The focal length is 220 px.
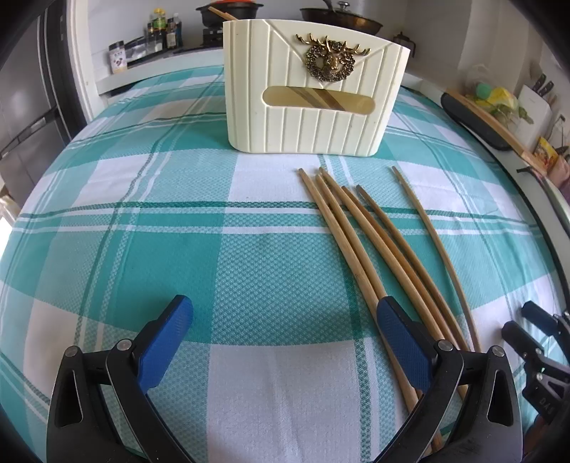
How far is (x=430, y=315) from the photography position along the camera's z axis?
0.107 m

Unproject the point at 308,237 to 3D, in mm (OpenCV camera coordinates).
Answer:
(16, 1, 141)

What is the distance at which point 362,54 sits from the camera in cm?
11.6

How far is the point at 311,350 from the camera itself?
100 millimetres

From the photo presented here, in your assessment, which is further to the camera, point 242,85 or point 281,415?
point 242,85

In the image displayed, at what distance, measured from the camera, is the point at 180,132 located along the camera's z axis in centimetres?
21.6

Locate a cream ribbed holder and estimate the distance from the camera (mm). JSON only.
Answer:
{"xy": [310, 96], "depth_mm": 151}

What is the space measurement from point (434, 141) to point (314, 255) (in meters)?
0.306

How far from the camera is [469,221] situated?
0.550 feet

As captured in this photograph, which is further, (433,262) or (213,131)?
(213,131)

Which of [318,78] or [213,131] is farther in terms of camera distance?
[213,131]

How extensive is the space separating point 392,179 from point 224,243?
0.535ft

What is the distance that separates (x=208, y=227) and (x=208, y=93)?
0.297 metres

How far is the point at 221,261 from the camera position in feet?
0.419

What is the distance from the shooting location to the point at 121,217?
0.140 m

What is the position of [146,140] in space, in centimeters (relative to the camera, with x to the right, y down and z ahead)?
(-16.2, -11.4, 20.8)

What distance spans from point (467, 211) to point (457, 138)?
259mm

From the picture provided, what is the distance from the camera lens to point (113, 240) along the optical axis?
0.127 metres
